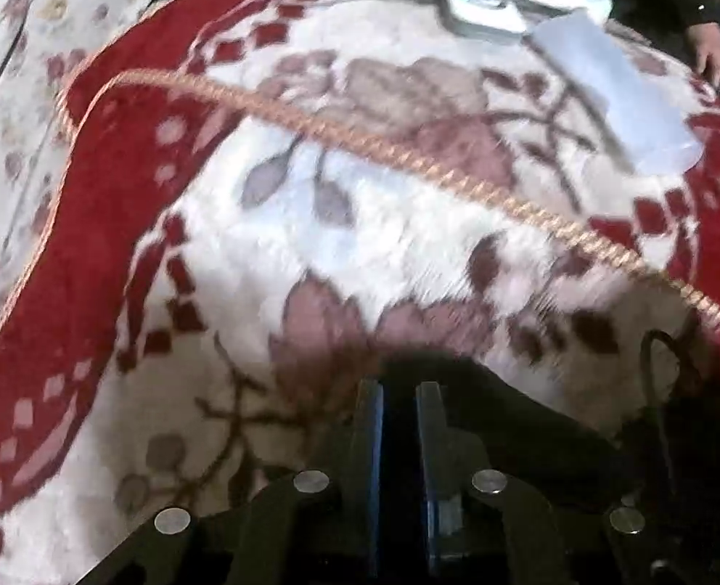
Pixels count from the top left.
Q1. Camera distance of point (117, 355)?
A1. 10.7 inches

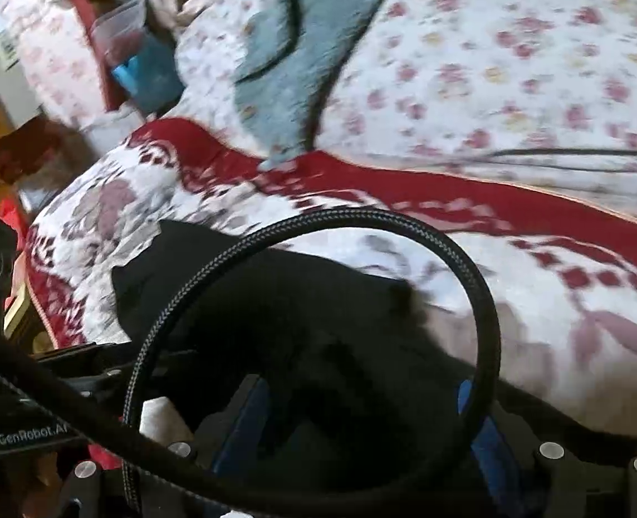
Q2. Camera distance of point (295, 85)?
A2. 19.4 inches

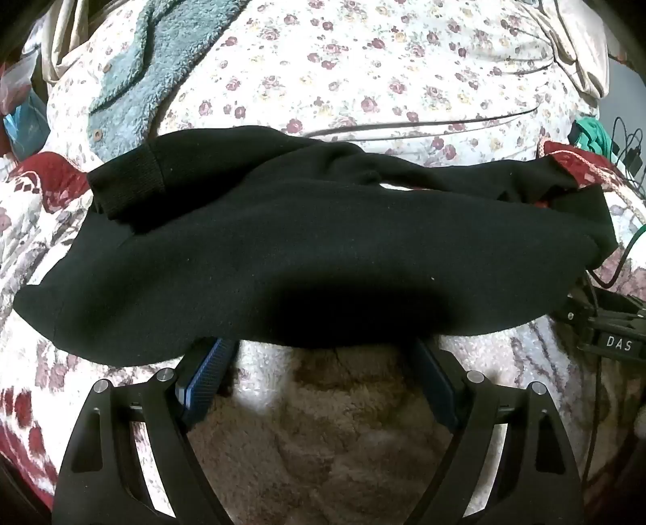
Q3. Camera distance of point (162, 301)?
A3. 4.1 inches

